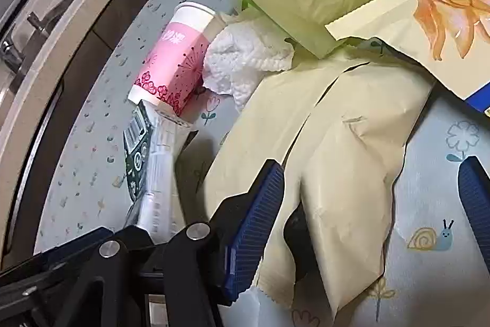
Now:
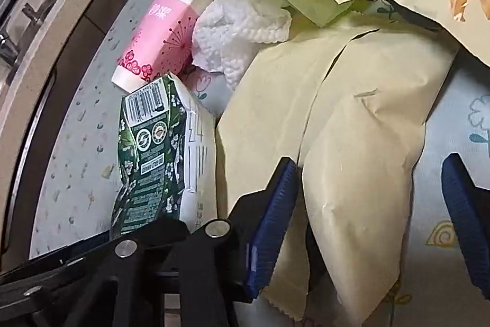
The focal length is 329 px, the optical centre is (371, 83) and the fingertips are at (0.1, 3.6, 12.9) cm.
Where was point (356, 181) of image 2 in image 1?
[342, 193]
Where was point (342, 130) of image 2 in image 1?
[331, 149]
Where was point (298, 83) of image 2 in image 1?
[295, 108]
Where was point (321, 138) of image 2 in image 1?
[315, 156]
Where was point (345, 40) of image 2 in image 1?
[339, 71]
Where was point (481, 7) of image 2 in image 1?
[456, 48]
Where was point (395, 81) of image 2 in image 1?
[379, 109]
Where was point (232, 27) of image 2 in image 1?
[241, 56]
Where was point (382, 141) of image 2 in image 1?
[366, 159]
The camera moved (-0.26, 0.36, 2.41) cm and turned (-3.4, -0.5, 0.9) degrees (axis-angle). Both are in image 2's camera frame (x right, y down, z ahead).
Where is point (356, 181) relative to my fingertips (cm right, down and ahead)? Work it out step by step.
Same point in image 1: (342, 193)
Lens distortion: too large to triangulate
Depth ~ 10.5 cm
Right of the camera = (x - centre x) * depth / focal length = (356 - 371) * 10.5 / 329 = -0.5 cm
Down from the camera = (y - centre y) * depth / focal length = (181 - 83) * 10.5 / 329 = 3.1 cm
Offset = (right, down, depth) - fingertips = (-0.5, 3.1, 10.5) - (0.1, 3.6, 12.9) = (-0.6, -0.5, -2.4) cm
Would closing now pinch that exact spot? maybe
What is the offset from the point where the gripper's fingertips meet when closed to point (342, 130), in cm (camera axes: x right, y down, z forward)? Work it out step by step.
Same point in image 1: (331, 149)
Lens distortion: small
Without the rotation = (331, 149) rotated by (3.4, 0.5, -0.9) degrees = (335, 129)
Shift in x = 335 - 342 = -7 px, too small to triangulate
Depth ~ 11.3 cm
Right of the camera = (x - centre x) * depth / focal length = (342 - 371) * 11.3 / 329 = -1.0 cm
Down from the camera = (y - centre y) * depth / focal length = (130 - 83) * 11.3 / 329 = 1.6 cm
Offset = (right, down, depth) - fingertips = (-1.0, 1.6, 11.3) - (0.1, 3.6, 12.9) = (-1.1, -2.0, -1.6) cm
Would closing now pinch that exact spot? no
